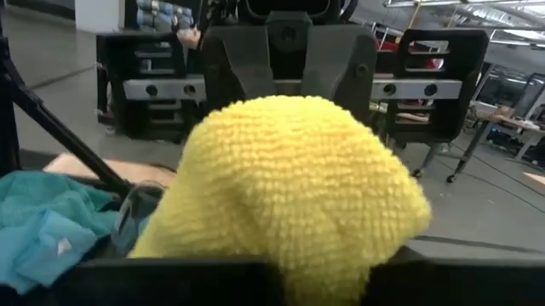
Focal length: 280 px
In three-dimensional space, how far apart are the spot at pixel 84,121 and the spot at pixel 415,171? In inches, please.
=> 151.1 inches
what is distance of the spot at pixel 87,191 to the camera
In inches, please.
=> 19.5 inches
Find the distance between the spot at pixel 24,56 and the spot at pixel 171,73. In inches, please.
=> 193.3 inches
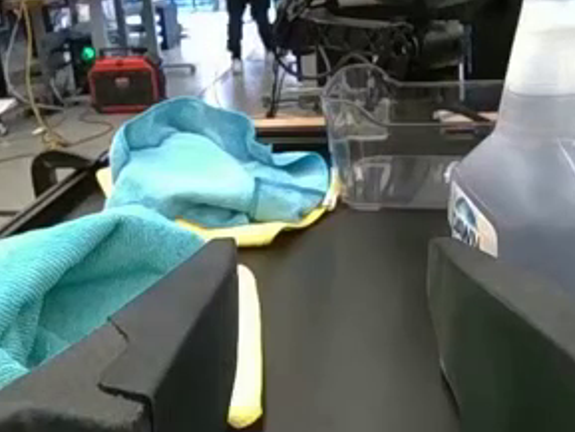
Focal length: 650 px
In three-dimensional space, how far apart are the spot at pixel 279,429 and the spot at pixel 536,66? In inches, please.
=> 8.9 inches
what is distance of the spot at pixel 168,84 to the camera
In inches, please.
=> 192.6 inches
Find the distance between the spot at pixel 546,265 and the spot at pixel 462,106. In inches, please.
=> 12.0 inches
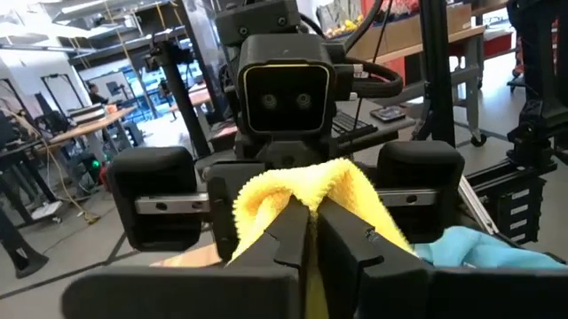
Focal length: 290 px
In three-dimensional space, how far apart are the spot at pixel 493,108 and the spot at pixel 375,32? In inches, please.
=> 68.0 inches
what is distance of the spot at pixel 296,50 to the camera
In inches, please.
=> 5.7 inches
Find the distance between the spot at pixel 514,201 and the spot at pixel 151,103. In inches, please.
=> 213.9 inches
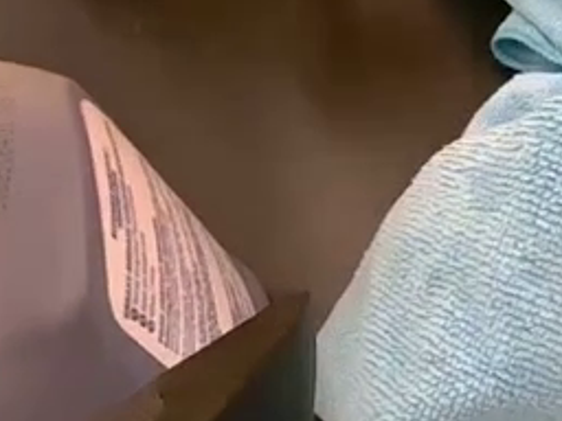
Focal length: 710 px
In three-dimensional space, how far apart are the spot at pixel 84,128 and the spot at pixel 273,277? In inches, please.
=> 4.6 inches
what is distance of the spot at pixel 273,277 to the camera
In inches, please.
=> 10.4 inches
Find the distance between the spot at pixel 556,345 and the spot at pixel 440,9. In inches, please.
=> 7.5 inches
